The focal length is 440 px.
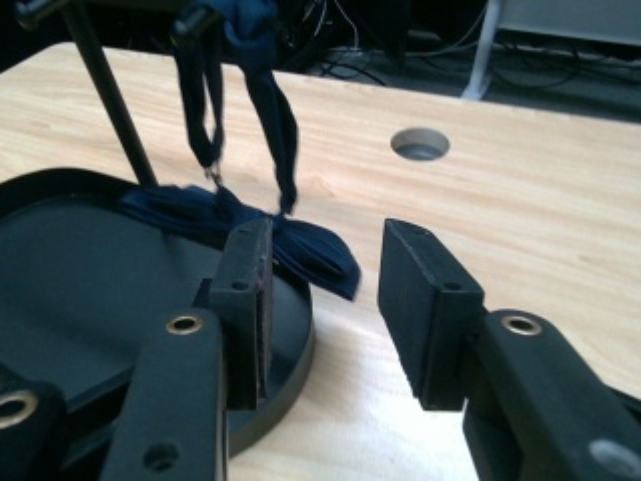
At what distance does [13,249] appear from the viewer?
0.320 metres

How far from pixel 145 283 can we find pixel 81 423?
0.246 m

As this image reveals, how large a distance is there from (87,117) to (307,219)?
29.8 centimetres

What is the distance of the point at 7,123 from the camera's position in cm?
45.8

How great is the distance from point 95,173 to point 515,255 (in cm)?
31.4

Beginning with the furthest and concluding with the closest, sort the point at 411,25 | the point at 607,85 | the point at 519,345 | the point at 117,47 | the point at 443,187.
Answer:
the point at 411,25
the point at 607,85
the point at 117,47
the point at 443,187
the point at 519,345

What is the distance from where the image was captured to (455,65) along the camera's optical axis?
5.942 ft

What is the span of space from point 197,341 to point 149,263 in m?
0.259

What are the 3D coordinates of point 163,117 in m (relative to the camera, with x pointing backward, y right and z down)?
(-0.442, -0.164, -0.128)

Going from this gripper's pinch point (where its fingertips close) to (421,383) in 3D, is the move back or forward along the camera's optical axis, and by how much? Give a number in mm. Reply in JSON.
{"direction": "back", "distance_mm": 30}

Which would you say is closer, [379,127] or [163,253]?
[163,253]

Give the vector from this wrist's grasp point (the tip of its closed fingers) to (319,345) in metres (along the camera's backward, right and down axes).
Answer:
(-0.143, -0.002, 0.055)

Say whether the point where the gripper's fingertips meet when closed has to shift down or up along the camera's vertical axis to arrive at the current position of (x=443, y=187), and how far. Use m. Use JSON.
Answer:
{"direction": "up", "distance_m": 0.048}

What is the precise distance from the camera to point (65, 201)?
0.354 m

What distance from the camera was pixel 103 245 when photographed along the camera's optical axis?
0.317m

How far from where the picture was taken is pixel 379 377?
0.241m

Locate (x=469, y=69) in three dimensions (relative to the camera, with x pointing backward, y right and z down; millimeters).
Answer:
(-1773, 592, -684)

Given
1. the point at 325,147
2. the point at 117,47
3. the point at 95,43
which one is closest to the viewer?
the point at 95,43

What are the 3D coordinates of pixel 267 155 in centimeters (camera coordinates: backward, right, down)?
(-38.5, -4.8, -7.6)

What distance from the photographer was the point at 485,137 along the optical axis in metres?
0.386

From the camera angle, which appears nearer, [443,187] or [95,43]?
[95,43]

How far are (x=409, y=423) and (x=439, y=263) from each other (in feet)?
0.547

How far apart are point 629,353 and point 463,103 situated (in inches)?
10.45

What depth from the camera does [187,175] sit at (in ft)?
1.224

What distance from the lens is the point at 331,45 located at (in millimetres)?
1879

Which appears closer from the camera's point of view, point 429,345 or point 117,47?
point 429,345

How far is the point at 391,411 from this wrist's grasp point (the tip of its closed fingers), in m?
0.146
